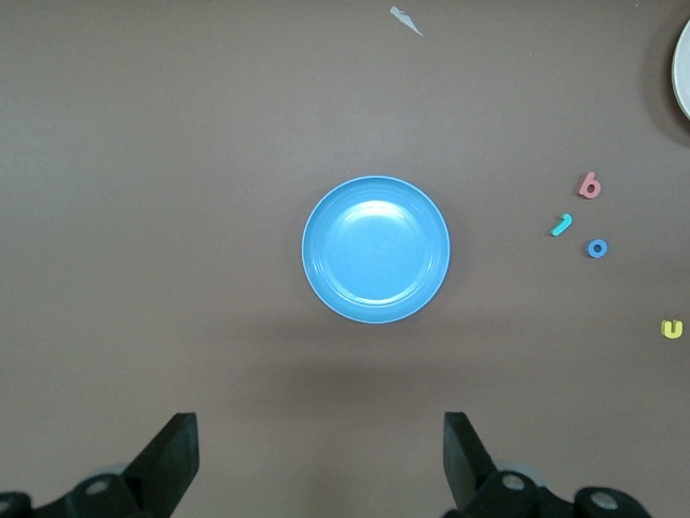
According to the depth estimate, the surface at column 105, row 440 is 62.7cm from the camera.
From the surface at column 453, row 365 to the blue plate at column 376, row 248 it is 19.9cm.
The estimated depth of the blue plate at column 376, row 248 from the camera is 57.3cm.
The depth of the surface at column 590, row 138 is 55.4cm.
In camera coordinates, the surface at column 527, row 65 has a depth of 54.7cm.
